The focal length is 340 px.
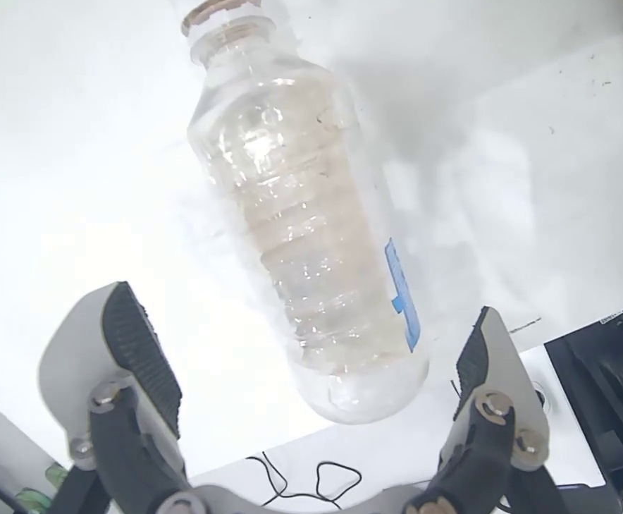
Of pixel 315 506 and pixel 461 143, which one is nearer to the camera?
pixel 461 143

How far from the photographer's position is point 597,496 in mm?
586

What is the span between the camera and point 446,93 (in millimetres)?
157

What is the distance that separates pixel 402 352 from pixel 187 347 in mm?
139

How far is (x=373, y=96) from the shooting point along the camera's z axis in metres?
0.160

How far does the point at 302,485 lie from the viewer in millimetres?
1099

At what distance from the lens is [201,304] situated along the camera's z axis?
200 mm

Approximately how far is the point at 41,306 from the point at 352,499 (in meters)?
1.261

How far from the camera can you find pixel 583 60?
5.83 inches

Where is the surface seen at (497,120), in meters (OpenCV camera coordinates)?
(0.085, -0.063, 0.159)

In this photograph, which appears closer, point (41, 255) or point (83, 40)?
point (83, 40)

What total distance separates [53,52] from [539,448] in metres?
0.245

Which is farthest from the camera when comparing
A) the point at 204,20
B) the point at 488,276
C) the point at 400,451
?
the point at 400,451

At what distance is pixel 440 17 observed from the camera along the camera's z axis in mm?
148

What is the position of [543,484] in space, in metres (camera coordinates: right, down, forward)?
(0.055, 0.053, 0.071)

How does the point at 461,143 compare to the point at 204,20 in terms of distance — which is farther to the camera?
the point at 461,143

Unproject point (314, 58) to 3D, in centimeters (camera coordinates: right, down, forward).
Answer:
(0.1, -8.8, 15.7)

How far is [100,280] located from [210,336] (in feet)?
0.241

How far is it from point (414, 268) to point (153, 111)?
0.505 ft

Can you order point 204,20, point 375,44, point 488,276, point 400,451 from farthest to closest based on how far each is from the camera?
point 400,451 > point 488,276 > point 375,44 > point 204,20

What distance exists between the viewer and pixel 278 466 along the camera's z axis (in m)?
1.081

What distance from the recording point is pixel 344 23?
15.1cm

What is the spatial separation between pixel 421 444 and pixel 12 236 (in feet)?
3.685
